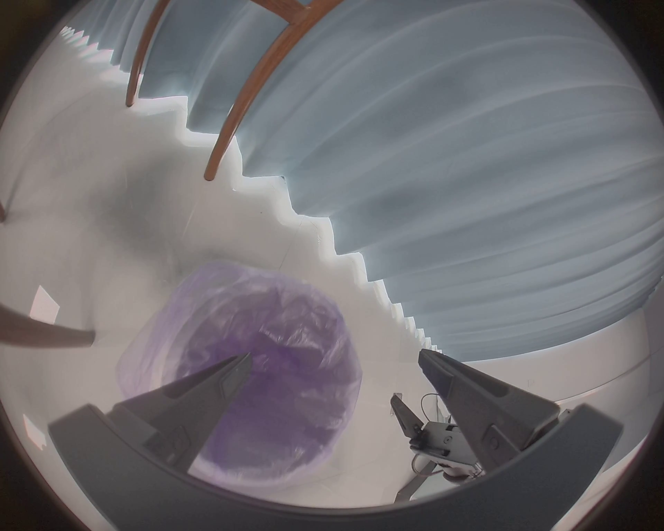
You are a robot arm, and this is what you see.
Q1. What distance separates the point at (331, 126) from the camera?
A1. 13.6 inches, roughly.

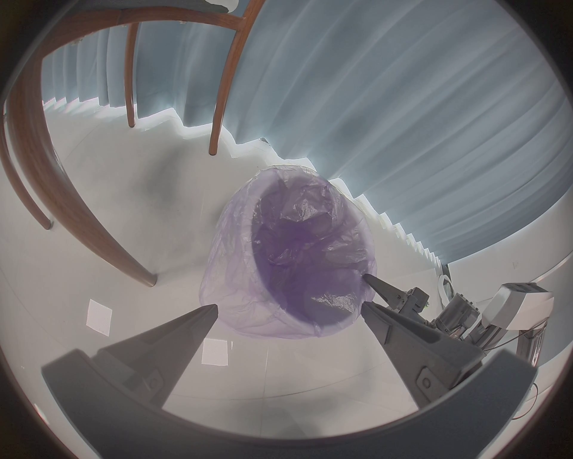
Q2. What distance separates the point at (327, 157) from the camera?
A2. 26.0 inches, roughly.

